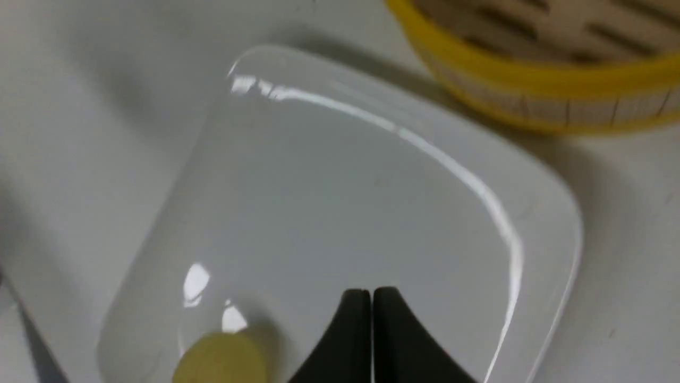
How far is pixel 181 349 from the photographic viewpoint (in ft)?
1.033

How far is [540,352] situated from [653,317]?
52 millimetres

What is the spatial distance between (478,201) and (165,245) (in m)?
0.216

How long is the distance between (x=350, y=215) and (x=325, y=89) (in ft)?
0.284

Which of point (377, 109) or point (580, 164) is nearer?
point (580, 164)

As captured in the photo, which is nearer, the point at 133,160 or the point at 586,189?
the point at 586,189

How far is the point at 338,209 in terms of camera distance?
28.5cm

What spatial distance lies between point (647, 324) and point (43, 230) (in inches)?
16.94

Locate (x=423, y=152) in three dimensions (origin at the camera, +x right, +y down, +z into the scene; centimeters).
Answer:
(4.1, -2.7, 27.0)

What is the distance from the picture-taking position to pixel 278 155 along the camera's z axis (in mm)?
309

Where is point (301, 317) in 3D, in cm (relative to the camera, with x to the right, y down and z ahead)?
(-2.9, 6.9, 28.4)

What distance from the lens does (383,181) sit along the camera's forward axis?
0.273 m

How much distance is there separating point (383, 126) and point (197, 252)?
0.150 meters

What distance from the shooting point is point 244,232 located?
1.018 ft

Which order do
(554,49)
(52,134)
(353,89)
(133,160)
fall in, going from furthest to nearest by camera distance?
(52,134) > (133,160) > (353,89) > (554,49)

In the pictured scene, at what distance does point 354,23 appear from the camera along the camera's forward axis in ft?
1.014

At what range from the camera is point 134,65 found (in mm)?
390

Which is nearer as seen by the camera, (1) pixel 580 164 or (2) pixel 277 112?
(1) pixel 580 164

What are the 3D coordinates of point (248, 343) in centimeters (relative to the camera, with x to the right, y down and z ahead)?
(-6.2, 8.7, 29.5)

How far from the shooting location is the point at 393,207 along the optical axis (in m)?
0.269

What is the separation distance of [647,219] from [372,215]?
135mm

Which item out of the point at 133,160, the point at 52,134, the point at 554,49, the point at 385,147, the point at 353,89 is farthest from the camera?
the point at 52,134

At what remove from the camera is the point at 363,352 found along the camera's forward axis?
0.283ft
